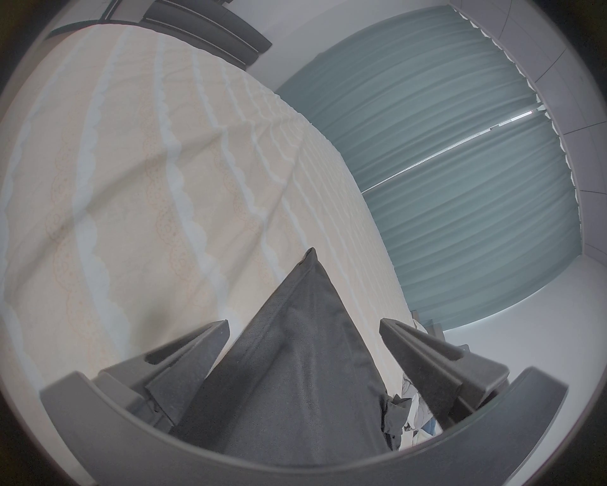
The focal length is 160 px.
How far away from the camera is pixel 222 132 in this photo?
0.575 ft

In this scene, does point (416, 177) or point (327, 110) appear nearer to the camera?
point (416, 177)

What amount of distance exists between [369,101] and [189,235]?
5.933 ft

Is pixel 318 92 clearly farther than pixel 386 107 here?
Yes

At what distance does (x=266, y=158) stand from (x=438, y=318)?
2.160 m

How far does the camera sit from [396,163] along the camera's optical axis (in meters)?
1.210

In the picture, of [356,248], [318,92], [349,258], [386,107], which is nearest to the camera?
[349,258]

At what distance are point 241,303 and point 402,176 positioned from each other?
1545 mm

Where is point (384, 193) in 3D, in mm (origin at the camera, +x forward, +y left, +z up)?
(1315, -720, 432)

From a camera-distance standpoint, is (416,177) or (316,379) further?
(416,177)

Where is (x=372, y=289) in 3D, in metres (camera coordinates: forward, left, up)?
(0.447, -0.203, -0.135)

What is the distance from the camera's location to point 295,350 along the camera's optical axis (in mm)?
144

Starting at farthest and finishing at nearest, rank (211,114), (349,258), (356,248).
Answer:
(356,248)
(349,258)
(211,114)

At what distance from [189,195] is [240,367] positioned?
0.462 ft

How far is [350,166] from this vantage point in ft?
4.537

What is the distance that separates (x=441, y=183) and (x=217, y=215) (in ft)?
5.363

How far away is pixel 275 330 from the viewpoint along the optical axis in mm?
140

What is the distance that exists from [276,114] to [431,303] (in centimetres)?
198.5

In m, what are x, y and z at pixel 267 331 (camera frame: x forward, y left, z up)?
(0.132, 0.031, -0.078)

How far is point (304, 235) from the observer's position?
0.251m

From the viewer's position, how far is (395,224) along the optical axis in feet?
4.390

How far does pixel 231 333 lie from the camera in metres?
0.111

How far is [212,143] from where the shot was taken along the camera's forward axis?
0.520ft
